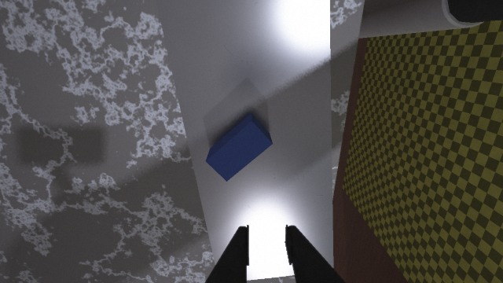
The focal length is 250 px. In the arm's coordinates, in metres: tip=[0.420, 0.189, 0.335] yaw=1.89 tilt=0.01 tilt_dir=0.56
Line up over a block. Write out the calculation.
Block: pixel (239, 147)
Where the gripper would land: (251, 106)
Error right in the image ≈ -0.020 m
Error up in the image ≈ -0.051 m
Image right, in the arm's axes = (cos(yaw), sin(yaw)) = (cos(1.89), sin(1.89)) = (-0.314, 0.949)
Image up, in the arm's axes = (-sin(yaw), cos(yaw)) = (-0.949, -0.314)
Move = error right × image right + error up × image up = -0.020 × (-0.314, 0.949) + (-0.051) × (-0.949, -0.314) = (0.055, -0.003) m
Goal = tip + move = (0.420, 0.189) + (0.055, -0.003) = (0.475, 0.186) m
Length of the move = √(0.055² + (-0.003)²) = 0.055 m
Already lined up (within 0.02 m)? 0.055 ≥ 0.02, so no
